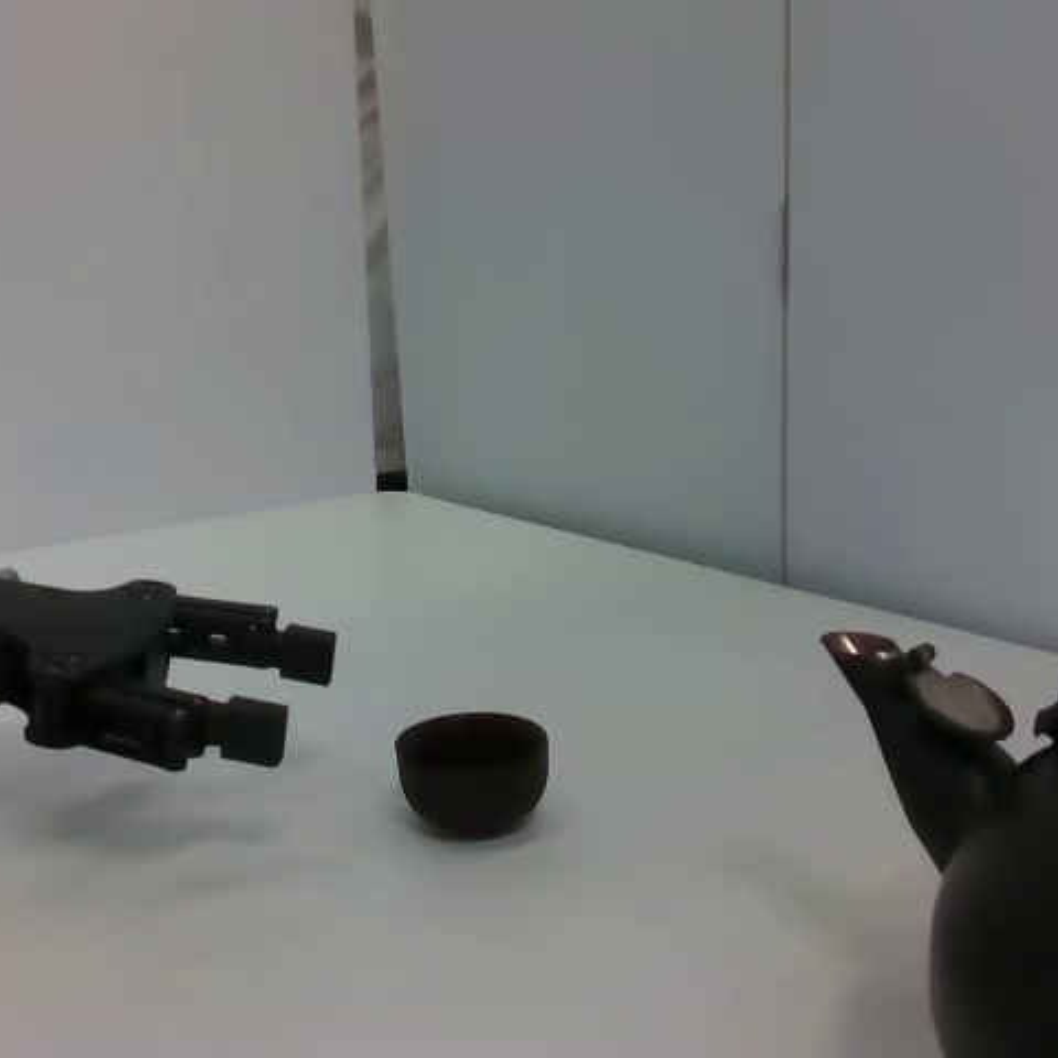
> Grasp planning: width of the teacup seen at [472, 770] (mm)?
Roughly 48 millimetres.
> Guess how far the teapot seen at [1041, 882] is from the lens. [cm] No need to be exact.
Roughly 25 centimetres.
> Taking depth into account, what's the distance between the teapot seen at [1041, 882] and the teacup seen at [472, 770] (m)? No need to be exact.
That's roughly 0.20 metres.
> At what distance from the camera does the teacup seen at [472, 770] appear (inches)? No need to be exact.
Close to 17 inches.
